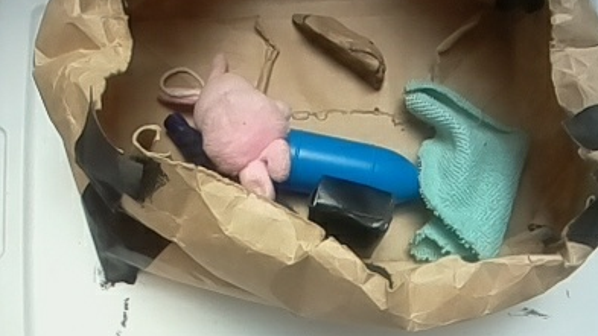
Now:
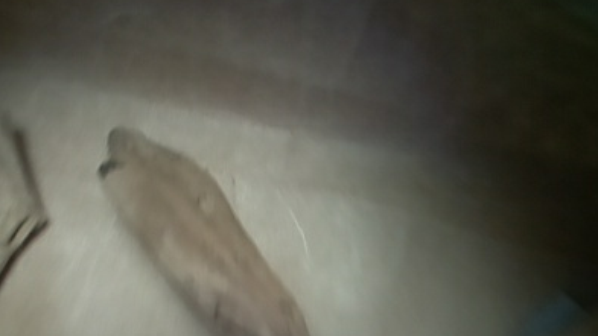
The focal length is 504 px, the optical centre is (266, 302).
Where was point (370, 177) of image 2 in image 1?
[380, 7]
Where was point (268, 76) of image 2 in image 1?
out of view
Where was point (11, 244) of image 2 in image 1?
[269, 58]
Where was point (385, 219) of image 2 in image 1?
[389, 19]
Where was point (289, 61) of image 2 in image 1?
out of view
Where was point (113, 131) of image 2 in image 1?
[290, 15]
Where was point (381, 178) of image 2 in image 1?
[384, 6]
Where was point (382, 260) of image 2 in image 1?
[392, 32]
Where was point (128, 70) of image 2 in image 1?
out of view
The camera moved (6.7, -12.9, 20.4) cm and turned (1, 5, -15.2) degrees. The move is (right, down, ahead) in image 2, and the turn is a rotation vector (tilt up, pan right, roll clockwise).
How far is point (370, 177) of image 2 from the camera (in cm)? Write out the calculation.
In image 1: (380, 7)
Lens distortion: too large to triangulate
Estimated depth ≈ 11.1 cm
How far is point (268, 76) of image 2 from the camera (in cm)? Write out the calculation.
In image 1: out of view, so can't triangulate
Estimated depth ≈ 10.4 cm
